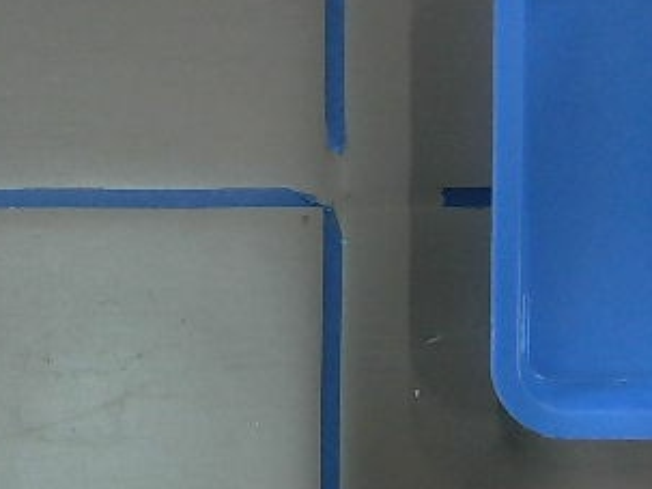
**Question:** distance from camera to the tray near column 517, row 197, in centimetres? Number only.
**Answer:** 49.9

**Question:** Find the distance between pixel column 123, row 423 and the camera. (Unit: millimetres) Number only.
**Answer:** 526

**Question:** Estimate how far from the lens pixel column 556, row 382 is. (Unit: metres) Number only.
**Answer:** 0.533

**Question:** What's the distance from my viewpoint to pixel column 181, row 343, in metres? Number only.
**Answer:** 0.526

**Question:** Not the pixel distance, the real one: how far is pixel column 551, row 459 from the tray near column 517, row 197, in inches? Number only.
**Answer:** 5.7

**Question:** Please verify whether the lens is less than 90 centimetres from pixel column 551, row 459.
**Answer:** yes

